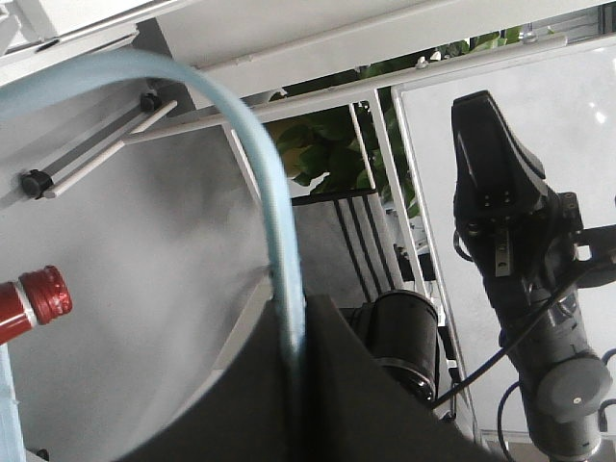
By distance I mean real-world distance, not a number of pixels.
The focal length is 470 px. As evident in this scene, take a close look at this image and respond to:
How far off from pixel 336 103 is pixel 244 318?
25.86 inches

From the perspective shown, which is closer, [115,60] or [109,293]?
[115,60]

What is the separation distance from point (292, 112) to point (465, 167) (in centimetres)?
79.1

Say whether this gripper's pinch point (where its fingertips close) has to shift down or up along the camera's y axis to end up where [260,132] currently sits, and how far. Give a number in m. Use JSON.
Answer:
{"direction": "up", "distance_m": 0.046}

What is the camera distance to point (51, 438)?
3.732 ft

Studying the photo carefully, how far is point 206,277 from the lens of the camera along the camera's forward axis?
5.595 feet

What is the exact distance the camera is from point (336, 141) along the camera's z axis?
1686 millimetres

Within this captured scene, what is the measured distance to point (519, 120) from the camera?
0.975 meters

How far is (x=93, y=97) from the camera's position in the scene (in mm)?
1276

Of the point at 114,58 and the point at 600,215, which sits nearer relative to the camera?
the point at 114,58

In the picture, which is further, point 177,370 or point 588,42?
point 177,370

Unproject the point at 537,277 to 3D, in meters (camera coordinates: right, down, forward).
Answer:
(0.161, 0.046, 0.324)

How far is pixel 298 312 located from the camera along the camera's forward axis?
9.7cm

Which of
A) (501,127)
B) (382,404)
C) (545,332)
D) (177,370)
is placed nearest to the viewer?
(382,404)

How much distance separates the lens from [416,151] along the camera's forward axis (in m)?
1.079

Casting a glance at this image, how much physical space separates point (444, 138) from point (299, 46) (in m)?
0.495

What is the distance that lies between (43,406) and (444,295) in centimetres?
101.1

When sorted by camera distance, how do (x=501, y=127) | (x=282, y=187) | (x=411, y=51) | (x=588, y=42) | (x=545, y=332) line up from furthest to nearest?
(x=411, y=51) > (x=588, y=42) > (x=545, y=332) > (x=501, y=127) > (x=282, y=187)

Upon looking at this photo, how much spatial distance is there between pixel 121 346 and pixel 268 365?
4.467 ft

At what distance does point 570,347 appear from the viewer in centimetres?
35.6

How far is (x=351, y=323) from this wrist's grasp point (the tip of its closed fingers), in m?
0.325

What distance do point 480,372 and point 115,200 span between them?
114.3cm

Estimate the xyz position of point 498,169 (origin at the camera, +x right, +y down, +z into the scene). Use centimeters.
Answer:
(12.9, -2.5, 31.0)

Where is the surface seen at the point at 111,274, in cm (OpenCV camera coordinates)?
(-50.0, 17.7, 129.0)

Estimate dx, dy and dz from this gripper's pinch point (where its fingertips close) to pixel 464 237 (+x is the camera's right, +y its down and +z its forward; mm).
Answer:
(115, -10, 212)

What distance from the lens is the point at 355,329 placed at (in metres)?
0.426

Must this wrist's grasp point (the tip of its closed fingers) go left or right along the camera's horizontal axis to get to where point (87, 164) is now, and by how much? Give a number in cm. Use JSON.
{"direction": "left", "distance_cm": 50.3}
